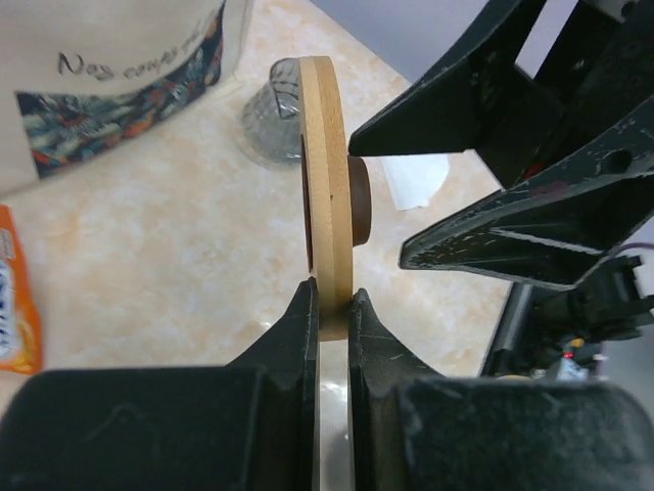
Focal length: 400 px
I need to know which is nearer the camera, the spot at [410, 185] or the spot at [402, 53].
The spot at [410, 185].
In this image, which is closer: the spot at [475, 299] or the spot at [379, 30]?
The spot at [475, 299].
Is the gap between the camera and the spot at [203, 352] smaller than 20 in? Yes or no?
Yes.
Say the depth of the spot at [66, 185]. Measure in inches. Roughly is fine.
Approximately 16 in.
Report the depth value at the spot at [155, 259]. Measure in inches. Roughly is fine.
Approximately 16 in.
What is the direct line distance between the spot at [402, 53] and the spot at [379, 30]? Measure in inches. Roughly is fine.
Approximately 2 in.
